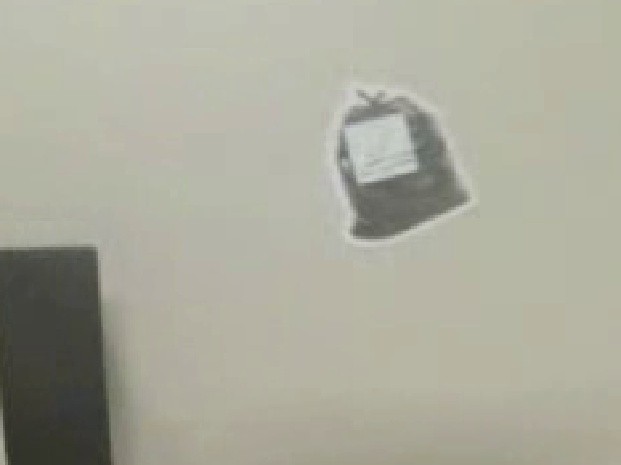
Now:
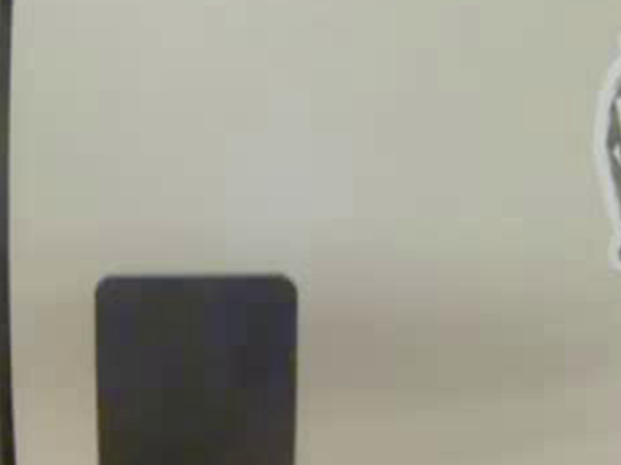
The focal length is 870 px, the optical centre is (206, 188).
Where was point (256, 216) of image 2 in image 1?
[104, 215]
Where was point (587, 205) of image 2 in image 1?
[325, 199]
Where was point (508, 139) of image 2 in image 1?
[266, 158]
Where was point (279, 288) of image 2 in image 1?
[84, 256]
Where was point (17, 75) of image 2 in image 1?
out of view
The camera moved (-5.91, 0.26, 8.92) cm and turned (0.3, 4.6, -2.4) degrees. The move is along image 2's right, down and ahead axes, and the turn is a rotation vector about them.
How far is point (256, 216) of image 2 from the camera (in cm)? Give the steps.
In image 1: (104, 215)
Lens distortion: small
Without the rotation = (104, 215) rotated by (-0.3, -4.6, 2.4) degrees = (31, 214)
Shift in x = 31 - 256 = -225 px
Pixels from centre = 31 - 206 = -175 px
Depth = (focal length * move right - pixels from centre * move ahead) / shift = (870 * (-5.91) - (-175) * 8.92) / (-225) = (-5141.7 - (-1561)) / (-225) = -3580.7 / (-225) = 15.9 cm
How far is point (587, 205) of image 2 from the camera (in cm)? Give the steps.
In image 1: (325, 199)
Lens distortion: too large to triangulate
Depth ~ 15.7 cm
